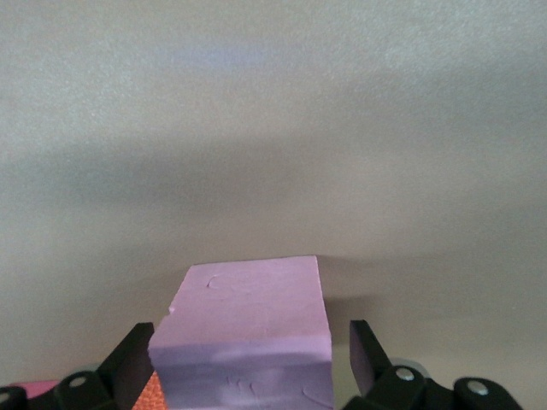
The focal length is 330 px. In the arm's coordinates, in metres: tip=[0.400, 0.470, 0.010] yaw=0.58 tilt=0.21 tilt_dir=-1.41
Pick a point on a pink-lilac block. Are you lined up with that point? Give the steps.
Pink-lilac block: at (247, 329)
Where the gripper would land: (257, 310)
Gap right in the image ≈ 0.003 m
Gap up in the image ≈ 0.029 m, ignoring height (the point only appears below the landing spot because of the viewpoint)
Image right, in the arm's axes = (cos(yaw), sin(yaw)) = (cos(0.58), sin(0.58)) = (0.836, 0.548)
Image up, in the arm's axes = (-sin(yaw), cos(yaw)) = (-0.548, 0.836)
Move = gap right × image right + gap up × image up = 0.003 × (0.836, 0.548) + 0.029 × (-0.548, 0.836) = (-0.013, 0.026) m
Target = tip + move = (0.400, 0.470) + (-0.013, 0.026) = (0.387, 0.496) m
Length of the move = √((-0.013)² + 0.026²) = 0.029 m
Lined up (within 0.02 m)? 0.029 ≥ 0.02, so no
